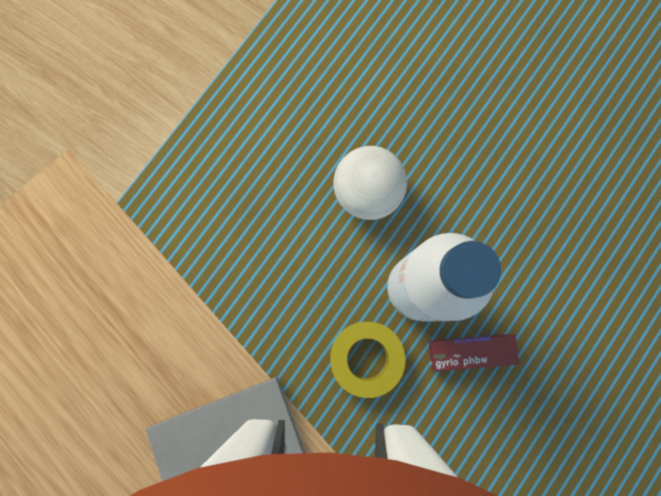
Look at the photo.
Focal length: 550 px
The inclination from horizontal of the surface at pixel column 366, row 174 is 9°.
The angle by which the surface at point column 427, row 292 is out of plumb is 24°.
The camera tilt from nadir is 8°.
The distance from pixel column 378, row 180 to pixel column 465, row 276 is 5.2 inches.
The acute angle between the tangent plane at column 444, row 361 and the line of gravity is 90°.
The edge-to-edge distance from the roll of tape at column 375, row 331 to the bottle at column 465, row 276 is 0.6 inches.
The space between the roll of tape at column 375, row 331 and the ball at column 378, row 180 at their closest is 3.1 inches.
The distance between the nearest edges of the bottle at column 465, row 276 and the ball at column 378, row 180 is 1.4 inches.
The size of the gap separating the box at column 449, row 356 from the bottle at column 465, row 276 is 0.6 inches.
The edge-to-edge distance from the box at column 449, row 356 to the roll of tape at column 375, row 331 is 0.9 inches.
